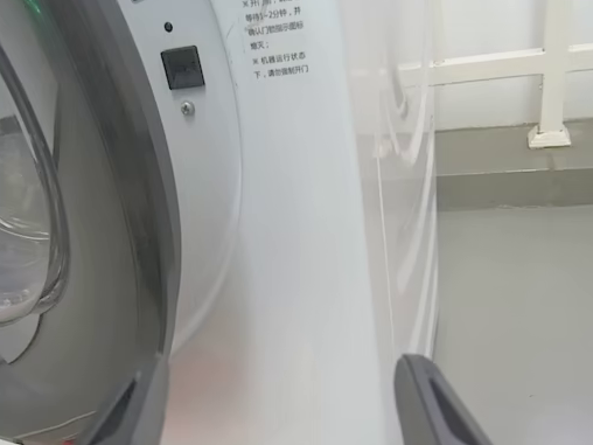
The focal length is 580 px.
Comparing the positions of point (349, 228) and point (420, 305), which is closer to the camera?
point (349, 228)

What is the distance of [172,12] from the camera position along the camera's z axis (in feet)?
1.128

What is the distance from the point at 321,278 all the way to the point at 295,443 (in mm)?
167

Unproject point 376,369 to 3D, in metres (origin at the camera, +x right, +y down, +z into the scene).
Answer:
(0.056, 0.104, 0.400)

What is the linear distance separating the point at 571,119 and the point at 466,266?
0.546m

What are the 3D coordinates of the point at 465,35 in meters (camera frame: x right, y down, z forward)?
(0.345, -0.382, 1.299)

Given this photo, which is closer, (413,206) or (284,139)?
(284,139)

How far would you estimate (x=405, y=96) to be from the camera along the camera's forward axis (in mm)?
507

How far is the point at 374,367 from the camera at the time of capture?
0.399 meters

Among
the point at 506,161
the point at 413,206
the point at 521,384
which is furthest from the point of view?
the point at 506,161

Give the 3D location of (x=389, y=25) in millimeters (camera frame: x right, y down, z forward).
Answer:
(61, -132, 424)

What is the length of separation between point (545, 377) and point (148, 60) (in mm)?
642

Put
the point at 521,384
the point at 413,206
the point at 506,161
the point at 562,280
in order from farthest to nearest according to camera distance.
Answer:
the point at 506,161 → the point at 562,280 → the point at 521,384 → the point at 413,206

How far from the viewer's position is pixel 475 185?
120.3 centimetres

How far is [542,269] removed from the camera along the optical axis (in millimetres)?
987

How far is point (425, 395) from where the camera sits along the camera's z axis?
92mm

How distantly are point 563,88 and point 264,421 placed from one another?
1.030 m

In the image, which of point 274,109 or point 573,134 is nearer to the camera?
point 274,109

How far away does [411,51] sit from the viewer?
55.1cm

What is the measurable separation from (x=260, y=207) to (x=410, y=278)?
0.237 metres

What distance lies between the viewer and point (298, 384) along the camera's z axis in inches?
16.65

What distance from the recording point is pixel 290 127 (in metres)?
0.334

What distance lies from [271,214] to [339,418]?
17.6 centimetres
